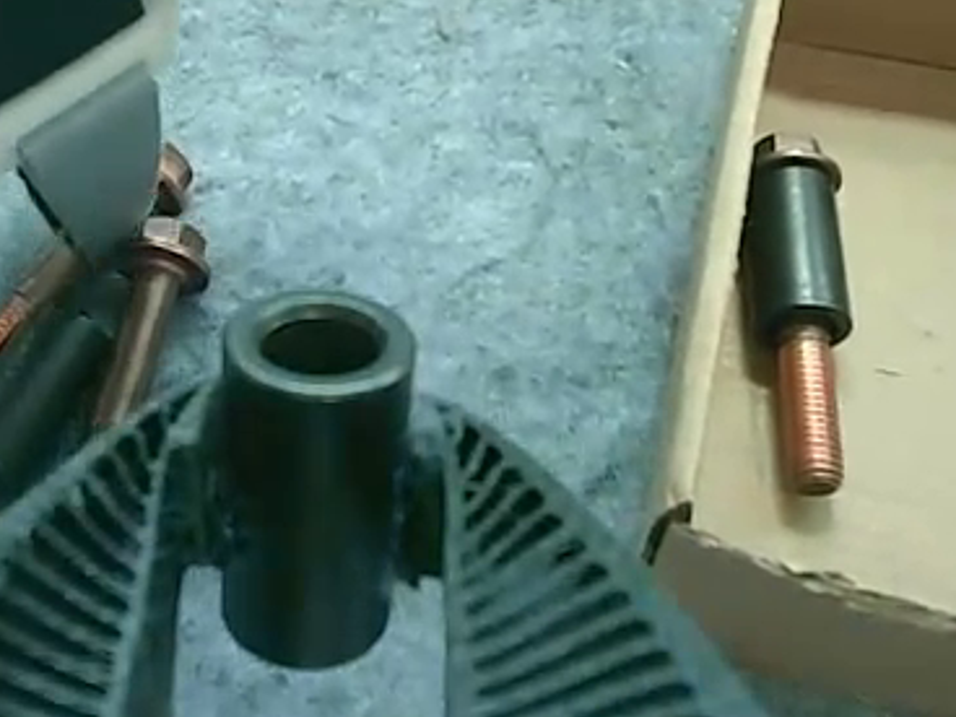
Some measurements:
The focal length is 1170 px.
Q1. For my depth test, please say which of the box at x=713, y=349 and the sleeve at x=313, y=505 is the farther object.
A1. The box.

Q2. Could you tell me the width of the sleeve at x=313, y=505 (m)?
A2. Roughly 0.018m.

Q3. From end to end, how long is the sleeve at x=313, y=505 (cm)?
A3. Roughly 3.9cm.

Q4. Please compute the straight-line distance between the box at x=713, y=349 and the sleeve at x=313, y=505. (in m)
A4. Roughly 0.085m.

